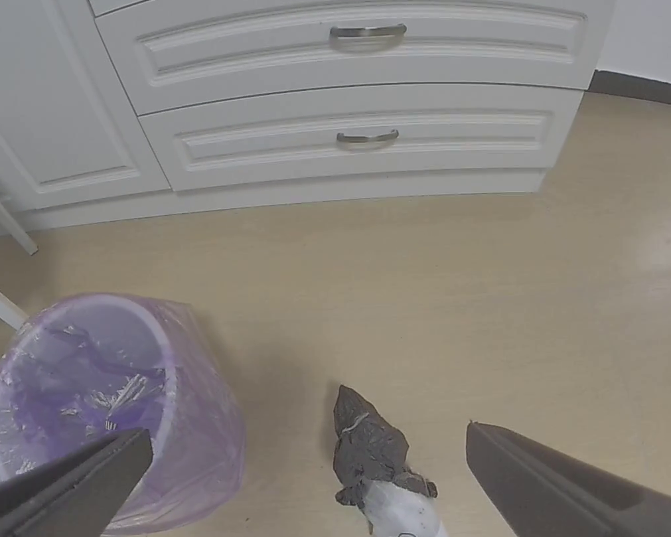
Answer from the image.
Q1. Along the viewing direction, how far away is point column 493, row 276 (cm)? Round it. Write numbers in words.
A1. Sixty centimetres

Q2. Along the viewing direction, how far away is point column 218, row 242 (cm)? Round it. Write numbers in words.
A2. Sixty-eight centimetres

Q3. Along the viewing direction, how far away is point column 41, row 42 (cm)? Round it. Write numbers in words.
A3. Thirty-seven centimetres

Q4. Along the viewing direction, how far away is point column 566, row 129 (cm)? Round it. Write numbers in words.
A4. Fifty-seven centimetres

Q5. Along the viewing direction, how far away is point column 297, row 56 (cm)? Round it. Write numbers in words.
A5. Forty-six centimetres

